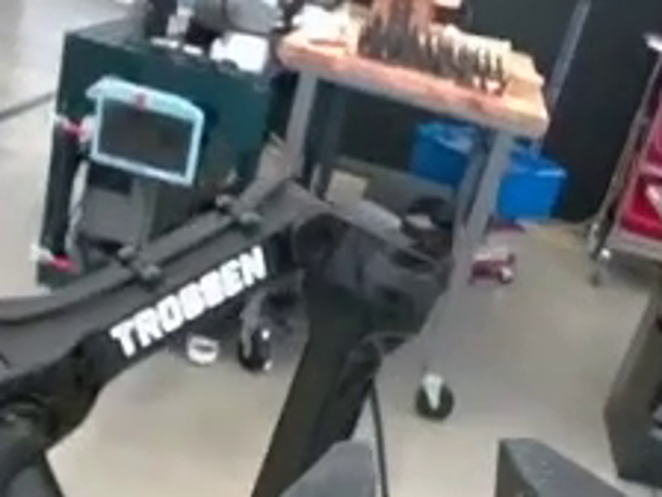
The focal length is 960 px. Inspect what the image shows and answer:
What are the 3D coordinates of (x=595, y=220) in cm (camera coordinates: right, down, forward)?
(129.3, -13.1, 466.0)

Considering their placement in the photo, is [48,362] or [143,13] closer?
[48,362]

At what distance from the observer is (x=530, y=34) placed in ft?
14.682

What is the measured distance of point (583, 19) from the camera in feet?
14.284

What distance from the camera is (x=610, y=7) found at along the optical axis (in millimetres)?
4399

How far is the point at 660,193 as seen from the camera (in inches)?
129.34

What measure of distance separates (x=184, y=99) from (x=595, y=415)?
1708mm

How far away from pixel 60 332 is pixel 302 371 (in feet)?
0.649

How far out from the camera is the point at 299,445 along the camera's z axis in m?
0.618

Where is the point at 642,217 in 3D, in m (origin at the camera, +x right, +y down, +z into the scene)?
(1.395, -0.134, 4.260)

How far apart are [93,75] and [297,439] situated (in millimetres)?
2197

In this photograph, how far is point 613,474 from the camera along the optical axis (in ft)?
9.378

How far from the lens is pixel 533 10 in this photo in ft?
14.604

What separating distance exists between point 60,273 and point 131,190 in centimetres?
35.0

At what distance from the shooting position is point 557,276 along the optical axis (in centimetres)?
434.8

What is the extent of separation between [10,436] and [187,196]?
8.286 feet

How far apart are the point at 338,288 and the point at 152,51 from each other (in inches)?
84.84

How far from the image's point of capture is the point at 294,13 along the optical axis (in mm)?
2871

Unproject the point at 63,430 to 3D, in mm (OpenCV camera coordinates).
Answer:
(-128, 87, 451)
